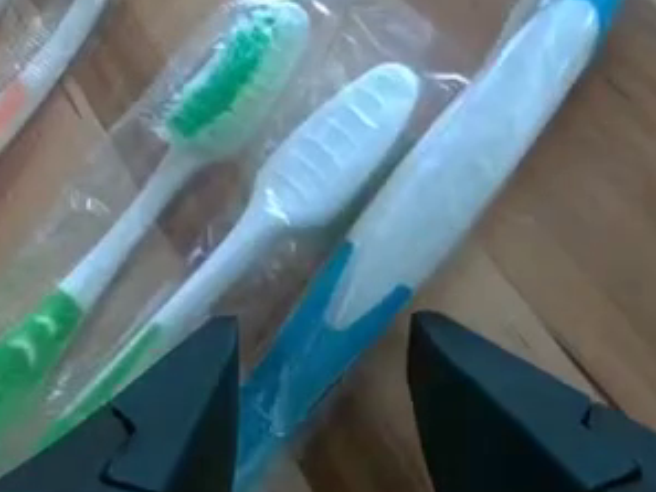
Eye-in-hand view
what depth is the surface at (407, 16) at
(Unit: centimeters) 12.4cm
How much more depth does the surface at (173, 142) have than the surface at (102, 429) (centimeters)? 4.9cm
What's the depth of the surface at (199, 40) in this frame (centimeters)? 13.5cm
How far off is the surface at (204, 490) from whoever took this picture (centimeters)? 7.5cm
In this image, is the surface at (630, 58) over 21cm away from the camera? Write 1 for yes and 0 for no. 0
